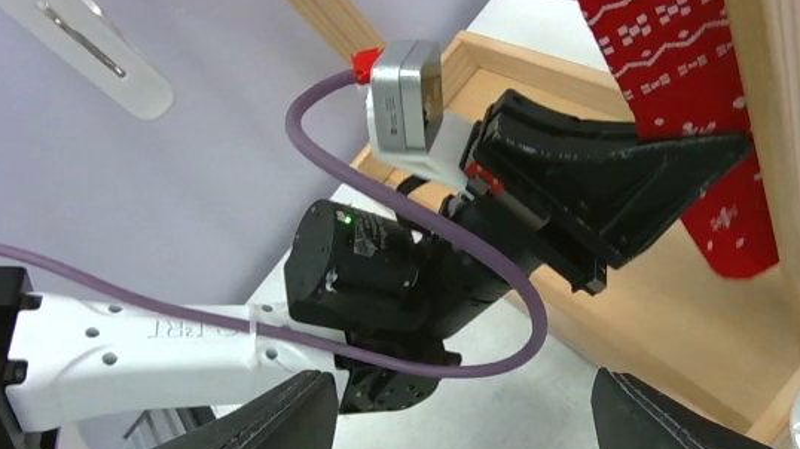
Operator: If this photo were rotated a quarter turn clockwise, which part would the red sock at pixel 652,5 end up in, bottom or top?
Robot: bottom
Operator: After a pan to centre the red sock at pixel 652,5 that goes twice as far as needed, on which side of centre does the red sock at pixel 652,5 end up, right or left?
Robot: left
